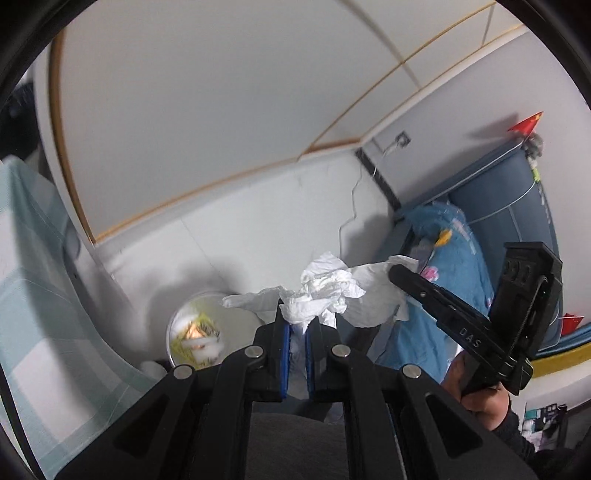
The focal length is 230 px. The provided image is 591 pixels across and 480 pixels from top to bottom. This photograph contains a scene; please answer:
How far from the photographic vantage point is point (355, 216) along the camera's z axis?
3.757 feet

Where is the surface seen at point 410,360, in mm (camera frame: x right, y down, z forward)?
(236, 223, 384)

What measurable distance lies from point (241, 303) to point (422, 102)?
58.74 inches

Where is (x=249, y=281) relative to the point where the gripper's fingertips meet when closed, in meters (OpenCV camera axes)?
(-0.139, 0.056, 0.548)

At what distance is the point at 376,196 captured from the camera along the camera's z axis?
1.39m

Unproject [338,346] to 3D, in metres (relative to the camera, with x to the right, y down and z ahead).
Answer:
(0.016, 0.035, 0.078)

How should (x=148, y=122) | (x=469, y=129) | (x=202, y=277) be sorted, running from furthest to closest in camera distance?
(x=469, y=129), (x=202, y=277), (x=148, y=122)

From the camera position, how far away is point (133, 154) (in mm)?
258

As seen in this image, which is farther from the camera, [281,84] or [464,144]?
[464,144]

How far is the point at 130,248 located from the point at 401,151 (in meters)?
1.50

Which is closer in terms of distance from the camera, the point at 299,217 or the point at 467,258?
the point at 467,258

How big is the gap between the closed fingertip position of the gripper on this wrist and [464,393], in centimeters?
20.3

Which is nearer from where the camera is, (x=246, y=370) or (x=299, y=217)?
(x=246, y=370)

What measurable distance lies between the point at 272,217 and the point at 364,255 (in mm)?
503

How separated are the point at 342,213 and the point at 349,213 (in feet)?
0.22

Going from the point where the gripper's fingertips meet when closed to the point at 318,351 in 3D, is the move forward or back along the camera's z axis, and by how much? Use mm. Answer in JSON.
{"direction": "back", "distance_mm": 52}

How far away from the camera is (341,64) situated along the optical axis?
0.36 m

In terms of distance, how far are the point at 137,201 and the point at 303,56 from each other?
42.0 centimetres

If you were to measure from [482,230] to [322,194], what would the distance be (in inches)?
36.52

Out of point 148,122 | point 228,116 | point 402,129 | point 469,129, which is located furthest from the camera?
point 402,129

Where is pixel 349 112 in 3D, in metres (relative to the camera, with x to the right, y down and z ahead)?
(0.197, -0.504, 0.696)

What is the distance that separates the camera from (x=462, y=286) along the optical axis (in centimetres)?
52.1

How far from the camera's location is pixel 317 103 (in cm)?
50.2

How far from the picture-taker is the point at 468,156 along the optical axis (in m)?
0.98

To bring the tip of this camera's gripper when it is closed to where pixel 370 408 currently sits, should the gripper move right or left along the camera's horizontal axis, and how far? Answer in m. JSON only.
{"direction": "right", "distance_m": 0.021}

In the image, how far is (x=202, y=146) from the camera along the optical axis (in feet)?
1.26

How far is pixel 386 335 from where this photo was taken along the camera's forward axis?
47.4 cm
